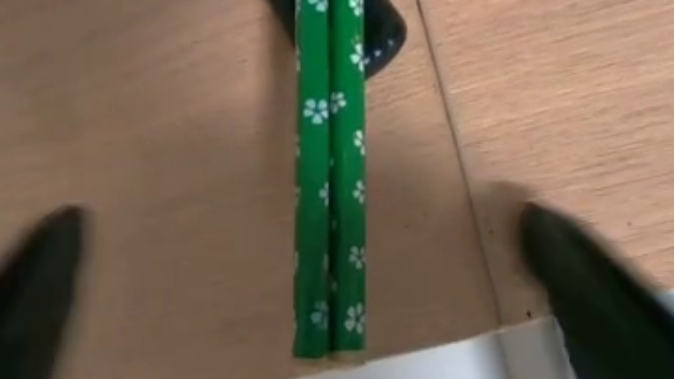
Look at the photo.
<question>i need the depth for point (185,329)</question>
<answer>roughly 14.0 cm</answer>
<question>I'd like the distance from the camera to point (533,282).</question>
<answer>roughly 14.1 cm</answer>
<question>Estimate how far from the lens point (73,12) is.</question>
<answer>roughly 14.8 cm</answer>
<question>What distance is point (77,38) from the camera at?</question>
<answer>roughly 14.7 cm</answer>
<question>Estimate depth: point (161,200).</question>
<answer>roughly 14.3 cm</answer>
